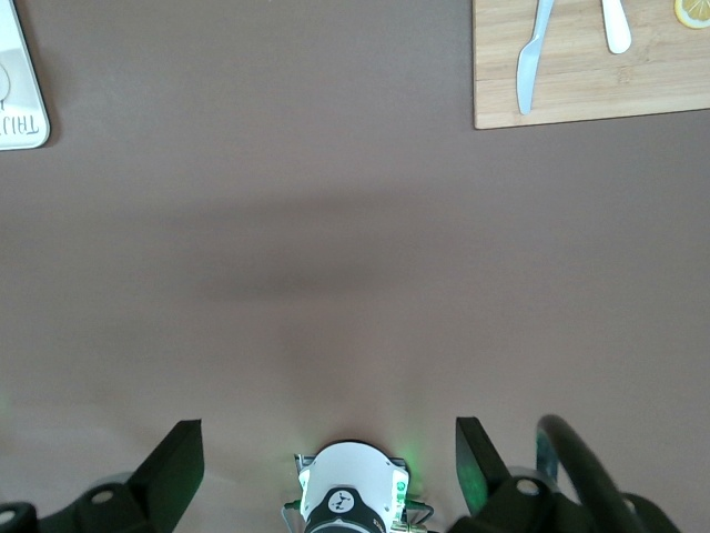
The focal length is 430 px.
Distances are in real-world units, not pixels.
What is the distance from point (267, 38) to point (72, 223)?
15.69 inches

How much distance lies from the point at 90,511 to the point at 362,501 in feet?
1.989

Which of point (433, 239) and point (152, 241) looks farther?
point (152, 241)

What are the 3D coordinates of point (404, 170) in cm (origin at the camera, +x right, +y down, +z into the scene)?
(6.1, -12.8, 56.1)

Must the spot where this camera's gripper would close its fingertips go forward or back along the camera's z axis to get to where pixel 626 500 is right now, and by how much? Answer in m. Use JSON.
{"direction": "back", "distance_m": 0.069}

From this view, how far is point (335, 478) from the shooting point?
66.7 cm

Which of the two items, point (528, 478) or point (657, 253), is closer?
point (528, 478)

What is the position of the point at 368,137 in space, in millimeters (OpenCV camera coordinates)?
(14, -168, 552)

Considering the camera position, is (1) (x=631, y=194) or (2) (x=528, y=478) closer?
(2) (x=528, y=478)

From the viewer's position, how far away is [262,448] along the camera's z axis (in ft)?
2.439

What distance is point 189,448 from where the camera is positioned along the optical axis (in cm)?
13.8

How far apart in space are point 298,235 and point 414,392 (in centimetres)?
30.3

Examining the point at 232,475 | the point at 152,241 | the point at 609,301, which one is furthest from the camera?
the point at 232,475

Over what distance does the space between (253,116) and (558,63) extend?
37.7 cm

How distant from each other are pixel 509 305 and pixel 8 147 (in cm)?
74.6

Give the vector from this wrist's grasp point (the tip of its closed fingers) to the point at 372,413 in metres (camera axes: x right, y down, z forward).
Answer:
(0.034, 0.176, 0.531)

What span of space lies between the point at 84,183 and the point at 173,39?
244mm

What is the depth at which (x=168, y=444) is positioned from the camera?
130 millimetres

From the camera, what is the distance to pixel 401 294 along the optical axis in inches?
24.43

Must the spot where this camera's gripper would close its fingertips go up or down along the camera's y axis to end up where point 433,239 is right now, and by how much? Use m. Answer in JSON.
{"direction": "up", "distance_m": 0.099}

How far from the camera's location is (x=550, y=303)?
23.70 inches

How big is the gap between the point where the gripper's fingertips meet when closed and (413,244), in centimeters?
44.8

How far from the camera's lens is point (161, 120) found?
1.873ft

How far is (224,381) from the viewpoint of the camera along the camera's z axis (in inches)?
27.70

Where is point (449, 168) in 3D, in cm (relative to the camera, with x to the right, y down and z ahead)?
(11.9, -12.9, 55.4)

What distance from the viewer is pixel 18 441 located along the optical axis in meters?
0.794

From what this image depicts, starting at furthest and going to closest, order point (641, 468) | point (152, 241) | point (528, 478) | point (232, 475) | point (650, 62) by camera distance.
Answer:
point (232, 475), point (641, 468), point (152, 241), point (650, 62), point (528, 478)
